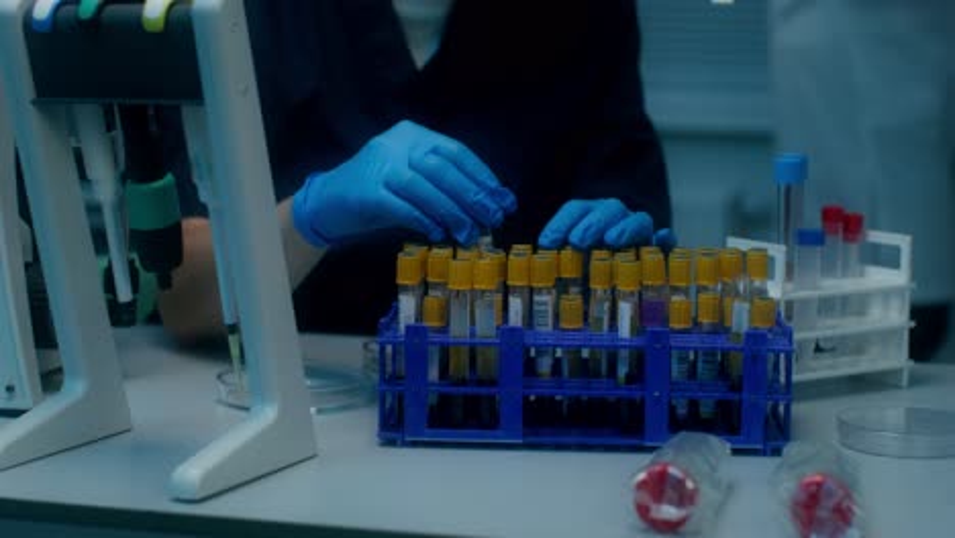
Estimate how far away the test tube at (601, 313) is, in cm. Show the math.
Endpoints: (601, 249), (598, 378)
Physical span ≈ 7.7 cm
Apparent span = √((601 − 598)² + (378 − 249)²) = 129 px
Focal length ≈ 2920 px
Depth = focal length × physical span ÷ apparent span = 2920 × 7.7 ÷ 129 = 174.3 cm
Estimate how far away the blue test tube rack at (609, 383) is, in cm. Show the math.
Endpoints: (379, 378), (793, 388)
Physical span ≈ 24.6 cm
Apparent span = √((793 − 379)² + (388 − 378)²) = 414 px
Depth = focal length × physical span ÷ apparent span = 2920 × 24.6 ÷ 414 = 173.5 cm
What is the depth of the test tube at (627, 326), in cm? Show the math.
Endpoints: (627, 254), (627, 381)
Physical span ≈ 7.6 cm
Apparent span = 381 − 254 = 127 px
Depth = focal length × physical span ÷ apparent span = 2920 × 7.6 ÷ 127 = 174.7 cm
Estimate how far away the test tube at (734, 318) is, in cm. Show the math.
Endpoints: (733, 248), (737, 388)
Physical span ≈ 8.4 cm
Apparent span = √((737 − 733)² + (388 − 248)²) = 140 px
Depth = focal length × physical span ÷ apparent span = 2920 × 8.4 ÷ 140 = 175.2 cm
